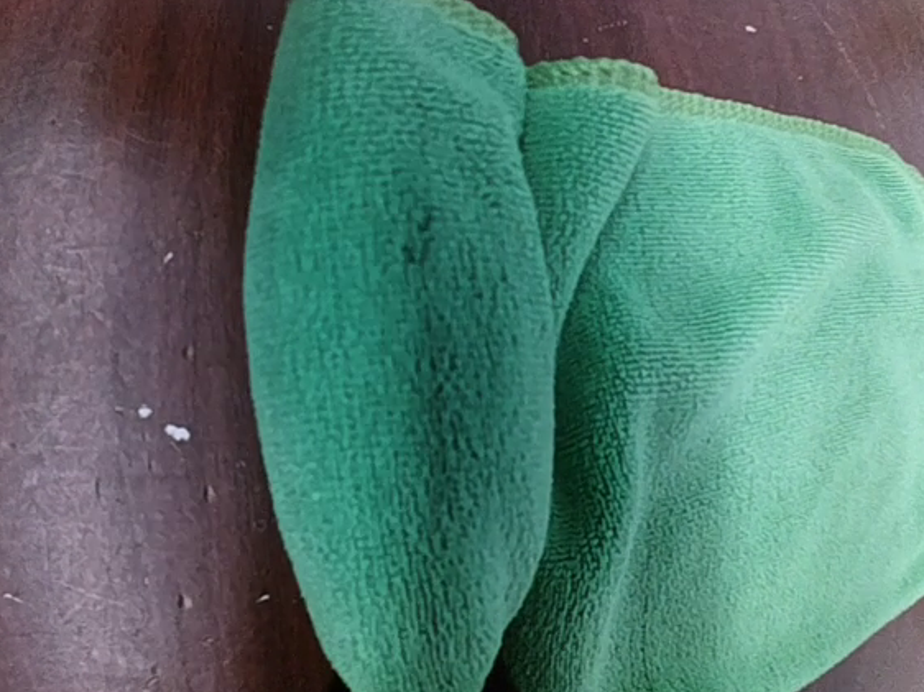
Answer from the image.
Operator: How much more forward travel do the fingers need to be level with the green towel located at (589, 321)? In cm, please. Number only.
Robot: 2.8
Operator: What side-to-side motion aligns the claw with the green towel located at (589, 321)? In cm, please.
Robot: right 3.0
